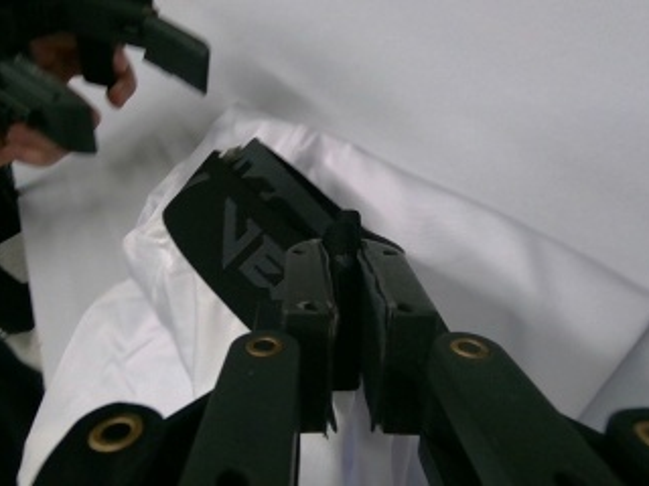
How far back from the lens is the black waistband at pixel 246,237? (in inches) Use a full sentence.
Along the camera's viewing axis, the black waistband at pixel 246,237 is 5.5 inches out.
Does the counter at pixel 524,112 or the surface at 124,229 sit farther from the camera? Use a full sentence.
Between the surface at 124,229 and the counter at pixel 524,112, the one that lies farther from the camera is the surface at 124,229.
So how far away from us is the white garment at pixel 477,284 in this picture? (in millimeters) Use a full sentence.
The white garment at pixel 477,284 appears at a camera distance of 157 millimeters.
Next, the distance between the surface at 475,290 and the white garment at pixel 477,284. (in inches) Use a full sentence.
Taking depth into account, the surface at 475,290 and the white garment at pixel 477,284 are 0.1 inches apart.
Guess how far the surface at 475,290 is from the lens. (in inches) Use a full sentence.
The estimated depth of the surface at 475,290 from the camera is 6.2 inches.
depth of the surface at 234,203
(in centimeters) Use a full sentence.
The surface at 234,203 appears at a camera distance of 15.1 centimeters.
